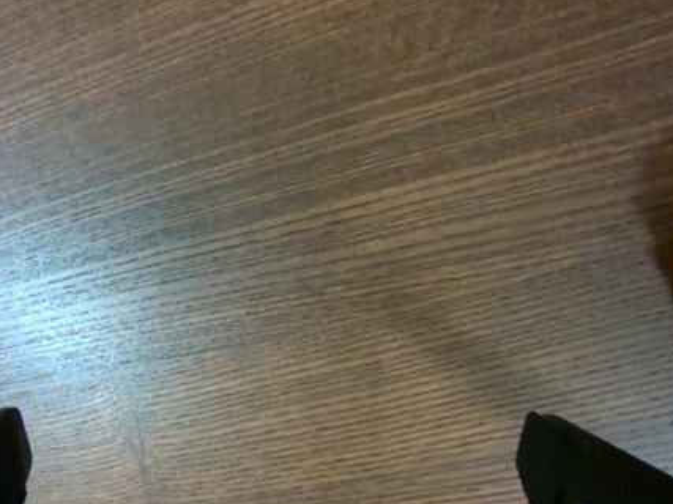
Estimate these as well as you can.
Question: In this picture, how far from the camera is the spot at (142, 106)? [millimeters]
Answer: 175

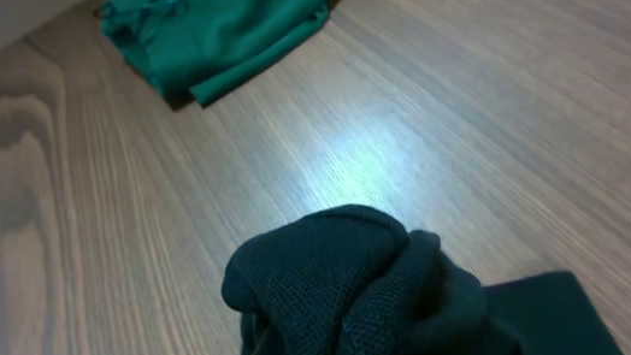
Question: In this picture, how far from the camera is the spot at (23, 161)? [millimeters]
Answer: 430

